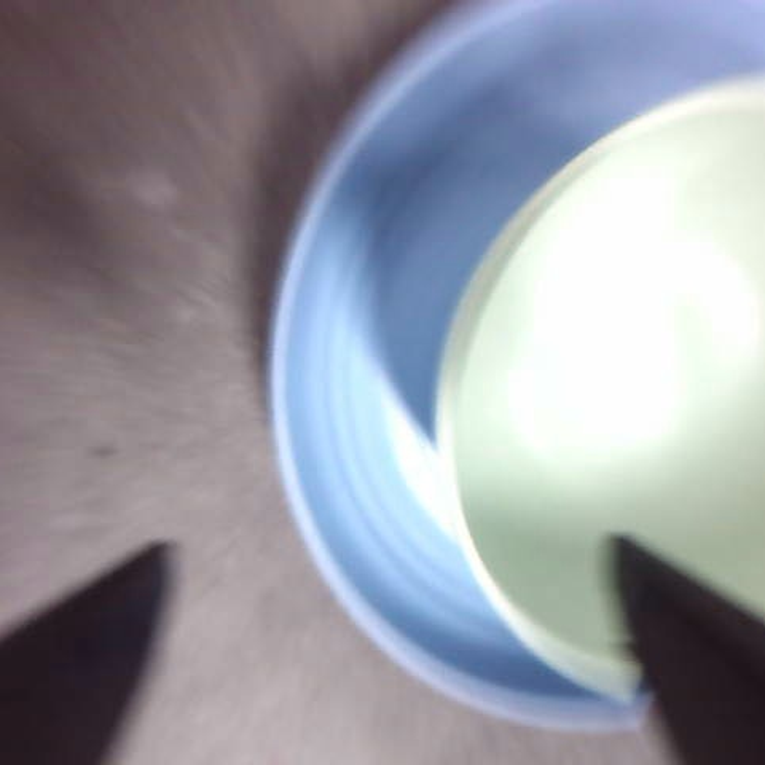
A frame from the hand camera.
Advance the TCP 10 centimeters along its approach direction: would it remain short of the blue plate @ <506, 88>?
No.
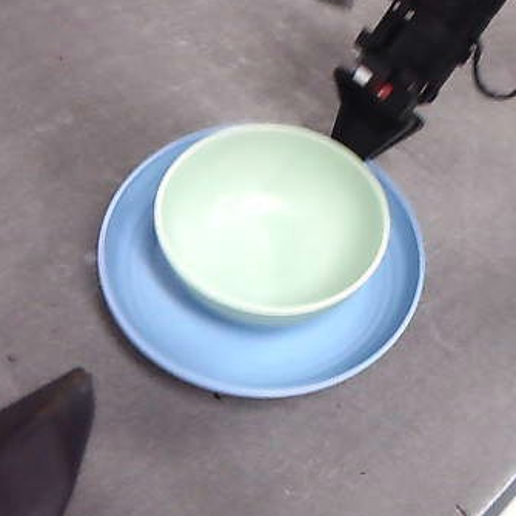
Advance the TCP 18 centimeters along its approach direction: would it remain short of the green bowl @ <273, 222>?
Yes.
